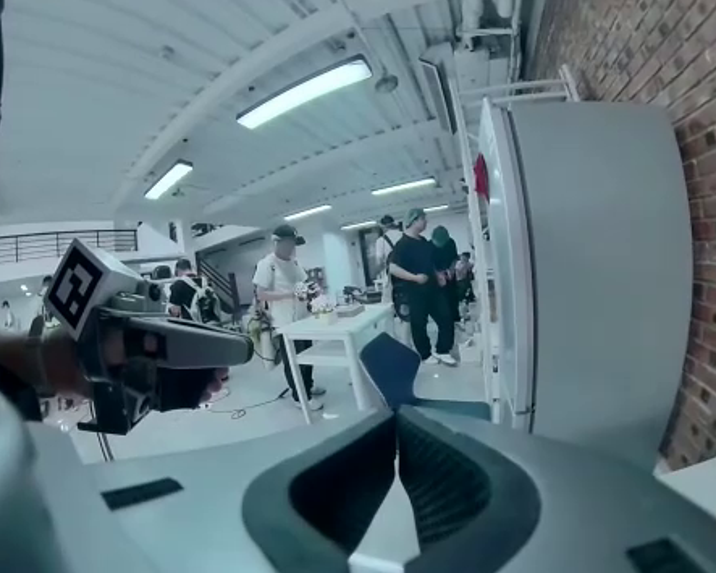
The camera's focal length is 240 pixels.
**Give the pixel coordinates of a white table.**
(340,334)

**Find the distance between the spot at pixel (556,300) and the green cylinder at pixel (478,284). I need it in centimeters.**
There isn't a green cylinder in this view.

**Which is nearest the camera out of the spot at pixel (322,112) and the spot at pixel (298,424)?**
The spot at pixel (298,424).

